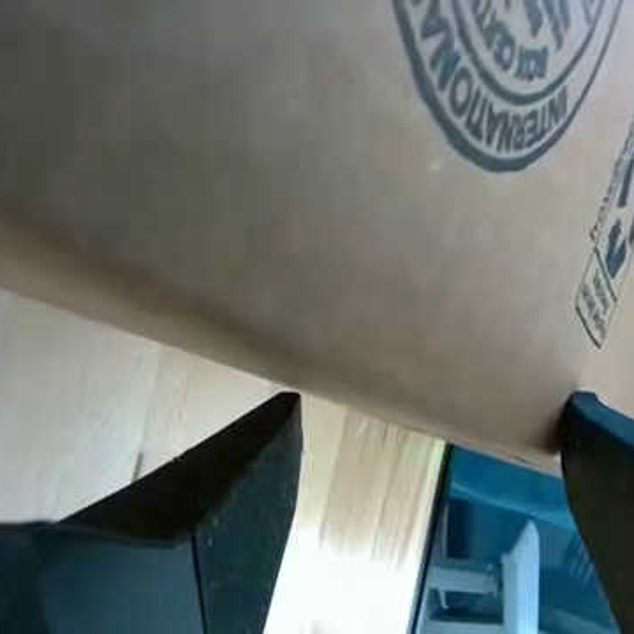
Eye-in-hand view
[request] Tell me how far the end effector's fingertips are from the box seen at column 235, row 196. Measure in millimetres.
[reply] 69
